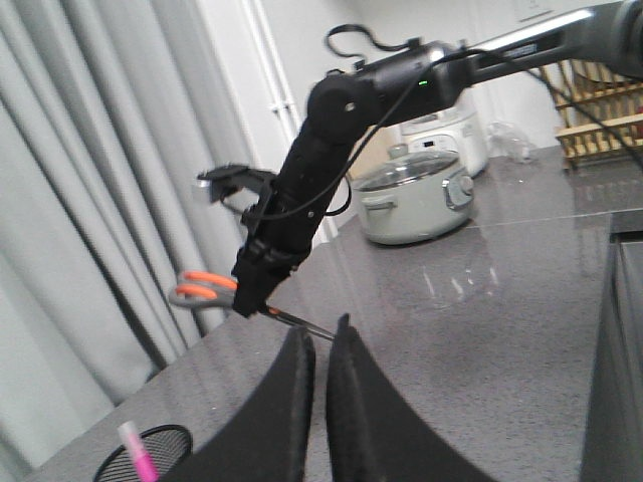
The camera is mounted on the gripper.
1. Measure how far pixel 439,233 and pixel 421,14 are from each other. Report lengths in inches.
28.7 in.
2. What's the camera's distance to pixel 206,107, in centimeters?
99.2 cm.
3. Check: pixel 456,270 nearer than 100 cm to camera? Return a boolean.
True
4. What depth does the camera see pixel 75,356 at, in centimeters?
72.8 cm.
